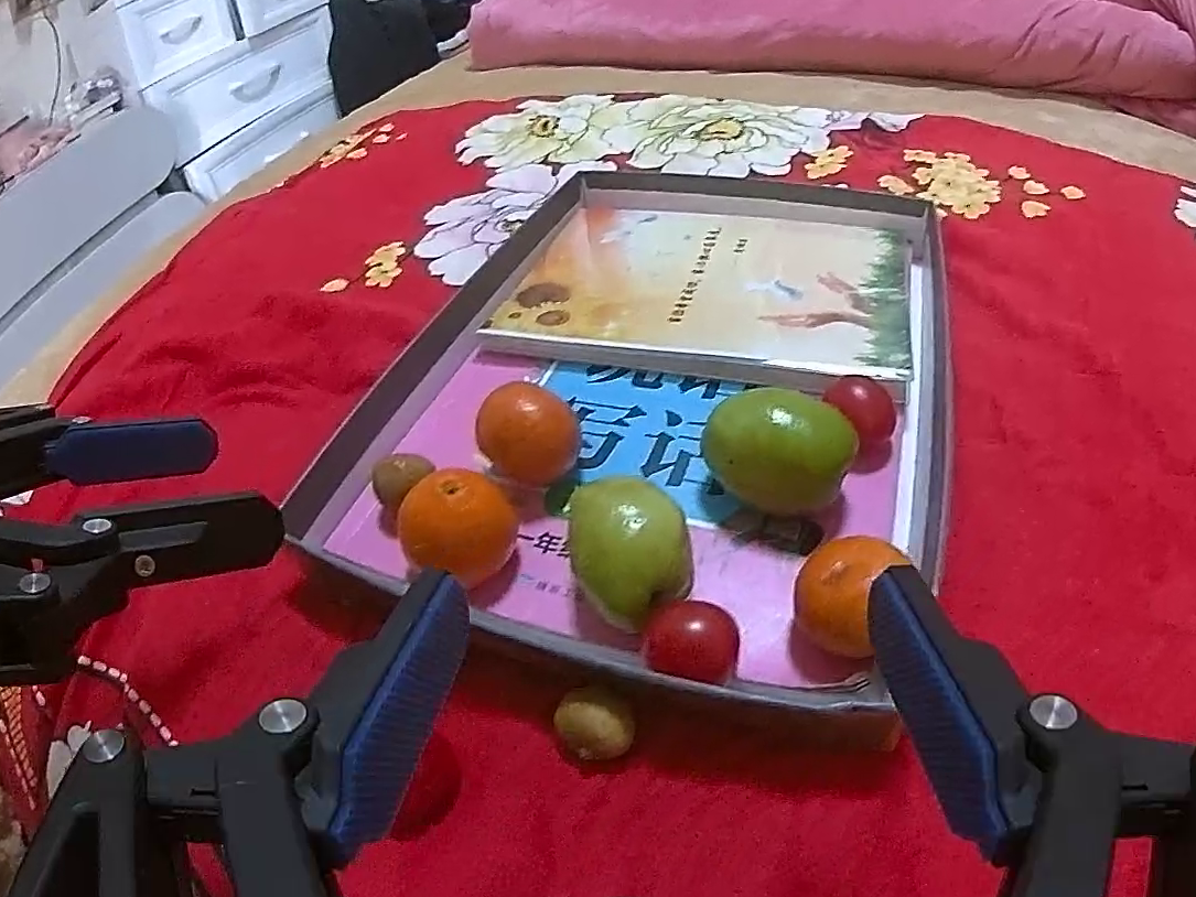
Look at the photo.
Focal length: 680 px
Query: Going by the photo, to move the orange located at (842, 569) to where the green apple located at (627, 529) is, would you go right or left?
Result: Left
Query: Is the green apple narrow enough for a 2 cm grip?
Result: Nope
